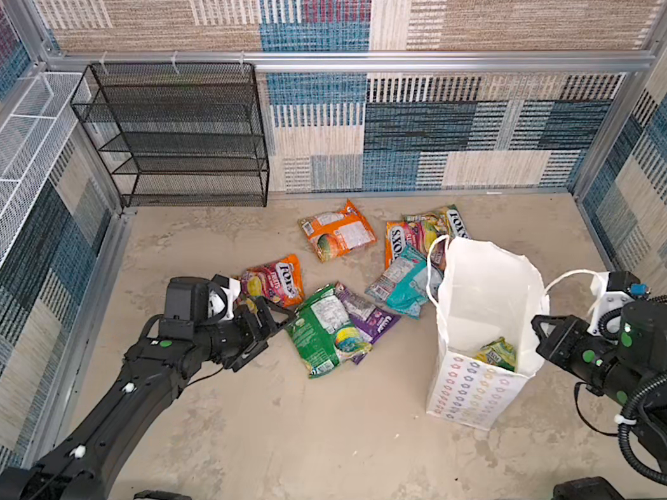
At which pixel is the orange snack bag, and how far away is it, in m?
(335, 234), 1.117 m
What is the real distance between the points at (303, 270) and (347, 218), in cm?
16.9
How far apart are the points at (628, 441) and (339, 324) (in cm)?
53.2
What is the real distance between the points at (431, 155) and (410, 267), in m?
0.332
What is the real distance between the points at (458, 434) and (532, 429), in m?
0.136
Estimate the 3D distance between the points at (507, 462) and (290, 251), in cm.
62.1
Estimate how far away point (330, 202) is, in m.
1.250
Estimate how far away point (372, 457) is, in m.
0.834
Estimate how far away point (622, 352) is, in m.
0.525
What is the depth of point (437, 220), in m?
1.123
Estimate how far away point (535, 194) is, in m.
1.281
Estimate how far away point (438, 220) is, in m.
1.124
